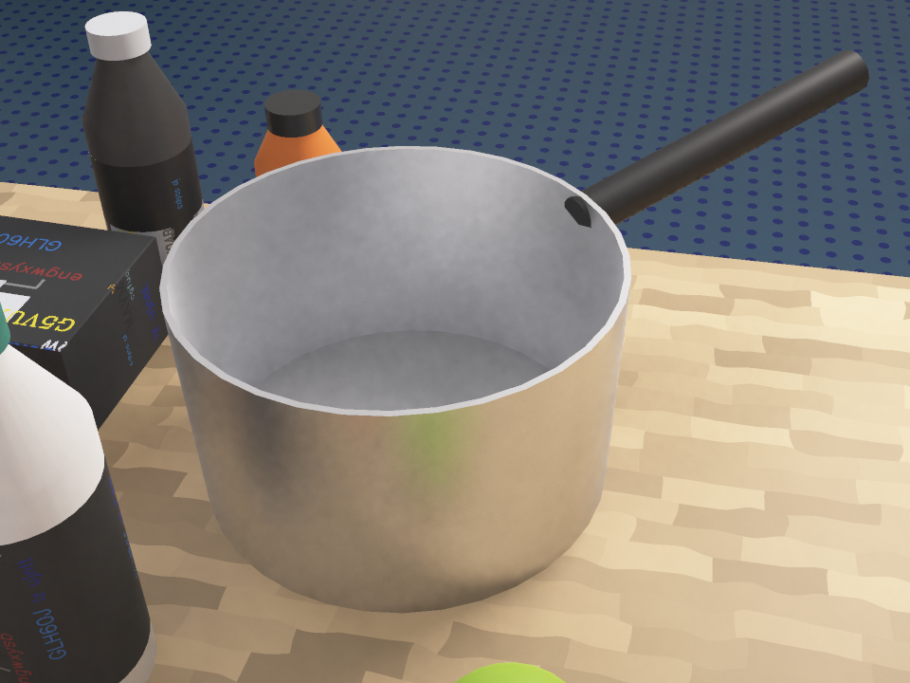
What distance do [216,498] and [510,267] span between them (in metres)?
0.191

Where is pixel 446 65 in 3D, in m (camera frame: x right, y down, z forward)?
(-0.016, -0.551, 2.325)

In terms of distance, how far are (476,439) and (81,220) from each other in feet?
1.343

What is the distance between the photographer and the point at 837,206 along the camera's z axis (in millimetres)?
1891

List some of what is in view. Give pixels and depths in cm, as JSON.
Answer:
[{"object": "bottle", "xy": [138, 135], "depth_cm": 58.9}]

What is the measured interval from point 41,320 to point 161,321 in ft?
0.284

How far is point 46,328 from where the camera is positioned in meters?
0.553

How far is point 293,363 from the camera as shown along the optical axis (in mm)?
619

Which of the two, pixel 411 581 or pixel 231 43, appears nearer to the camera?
pixel 411 581

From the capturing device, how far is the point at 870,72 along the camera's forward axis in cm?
227.3

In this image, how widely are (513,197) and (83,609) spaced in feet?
0.915

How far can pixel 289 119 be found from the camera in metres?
0.609

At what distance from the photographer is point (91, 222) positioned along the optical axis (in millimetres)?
740

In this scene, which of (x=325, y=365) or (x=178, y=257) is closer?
(x=178, y=257)

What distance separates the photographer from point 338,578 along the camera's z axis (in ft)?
1.589

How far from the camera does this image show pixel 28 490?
37.8cm

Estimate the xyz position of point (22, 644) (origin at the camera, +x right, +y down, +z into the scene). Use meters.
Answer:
(-0.155, 0.108, 0.416)
